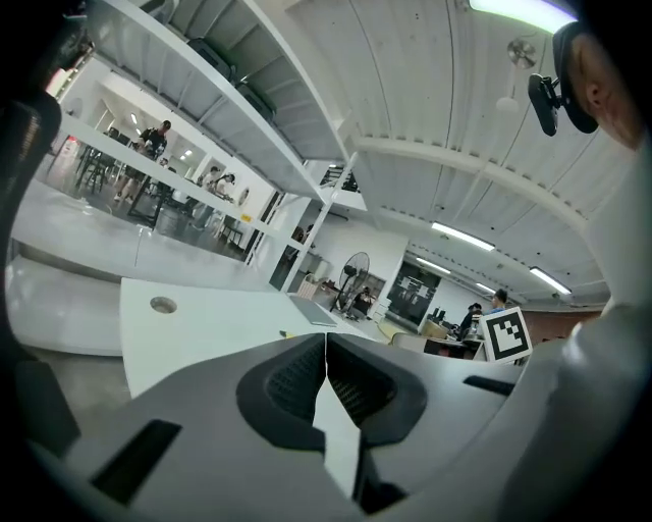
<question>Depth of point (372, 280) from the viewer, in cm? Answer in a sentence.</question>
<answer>That's 482cm.</answer>
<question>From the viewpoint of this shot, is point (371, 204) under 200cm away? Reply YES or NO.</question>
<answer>NO</answer>
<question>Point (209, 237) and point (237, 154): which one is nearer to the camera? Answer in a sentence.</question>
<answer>Point (237, 154) is closest.</answer>
